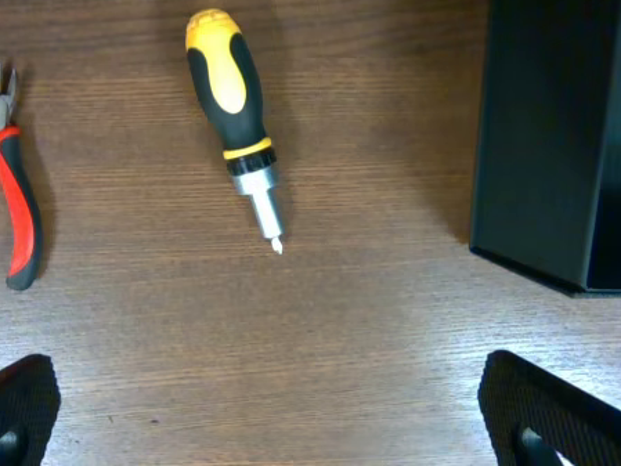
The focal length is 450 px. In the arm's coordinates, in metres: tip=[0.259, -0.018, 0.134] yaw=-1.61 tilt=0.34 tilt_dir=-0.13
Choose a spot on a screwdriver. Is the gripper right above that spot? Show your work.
Screwdriver: pixel (220, 60)
Where the gripper would land: (261, 248)
Gap right in the picture ≈ -0.019 m
Gap up in the picture ≈ 0.090 m
Picture right, in the arm's axes = (cos(yaw), sin(yaw)) = (cos(-1.61), sin(-1.61)) = (-0.039, -0.999)
Picture up, in the arm's axes = (-sin(yaw), cos(yaw)) = (0.999, -0.039)
Move = gap right * picture right + gap up * picture up = -0.019 * (-0.039, -0.999) + 0.090 * (0.999, -0.039) = (0.091, 0.015) m
Target = tip + move = (0.259, -0.018) + (0.091, 0.015) = (0.350, -0.003) m
Length of the move = sqrt(0.091^2 + 0.015^2) = 0.092 m
Lined up (within 0.02 m)? 0.092 >= 0.02, so no
